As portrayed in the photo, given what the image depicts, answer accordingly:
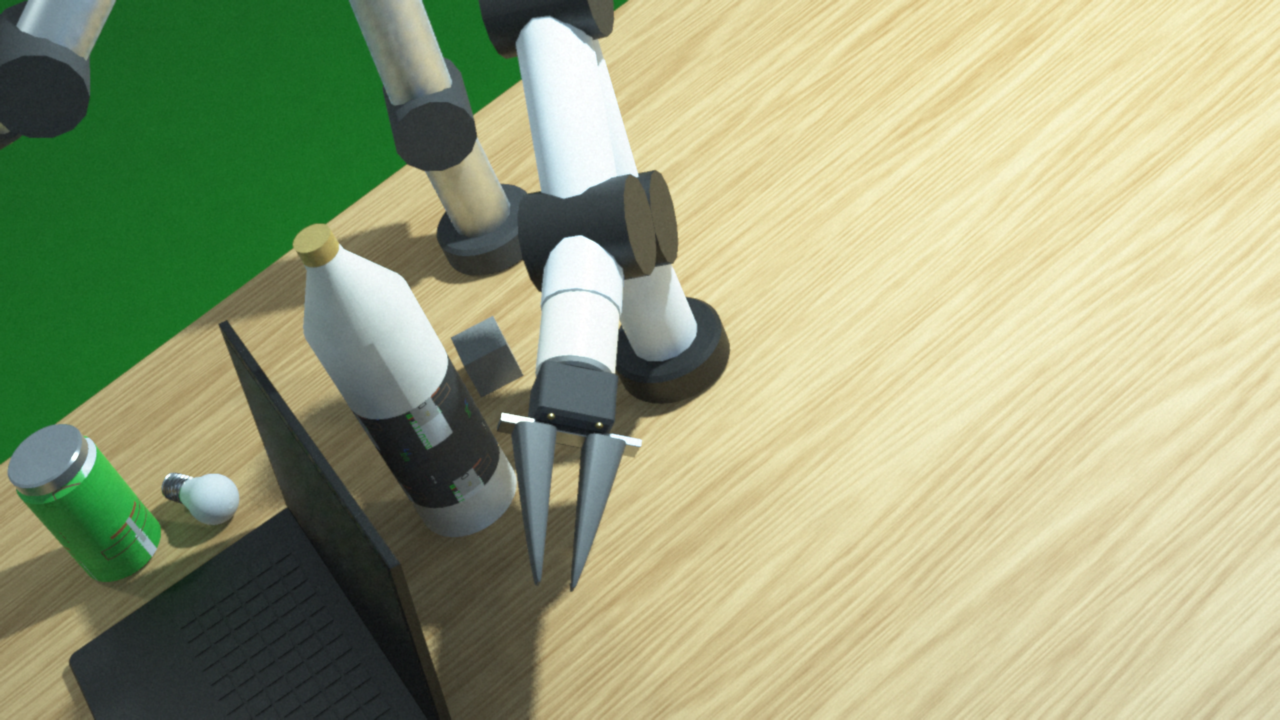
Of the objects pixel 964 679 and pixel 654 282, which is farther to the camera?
pixel 654 282

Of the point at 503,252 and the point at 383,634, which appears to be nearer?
the point at 383,634

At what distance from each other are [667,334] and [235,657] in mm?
444

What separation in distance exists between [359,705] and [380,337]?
293 mm

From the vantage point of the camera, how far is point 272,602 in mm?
1515

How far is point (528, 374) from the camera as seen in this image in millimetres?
1624

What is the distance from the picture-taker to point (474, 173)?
1.68m

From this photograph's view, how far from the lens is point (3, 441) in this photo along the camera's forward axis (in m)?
3.11

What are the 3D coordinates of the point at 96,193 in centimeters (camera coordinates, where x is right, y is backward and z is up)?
(-106.4, -354.2, 32.6)

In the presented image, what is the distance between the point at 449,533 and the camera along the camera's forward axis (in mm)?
1516

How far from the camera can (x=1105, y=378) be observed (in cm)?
141.6

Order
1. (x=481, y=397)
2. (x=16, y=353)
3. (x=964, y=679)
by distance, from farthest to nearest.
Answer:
(x=16, y=353) > (x=481, y=397) > (x=964, y=679)

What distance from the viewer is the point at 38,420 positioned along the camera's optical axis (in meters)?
3.12

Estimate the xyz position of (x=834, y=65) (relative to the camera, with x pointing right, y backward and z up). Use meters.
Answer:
(0.192, -1.787, 0.291)

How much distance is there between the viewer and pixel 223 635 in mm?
1507

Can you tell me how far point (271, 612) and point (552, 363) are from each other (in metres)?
0.41

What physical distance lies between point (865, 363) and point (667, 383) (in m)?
0.17
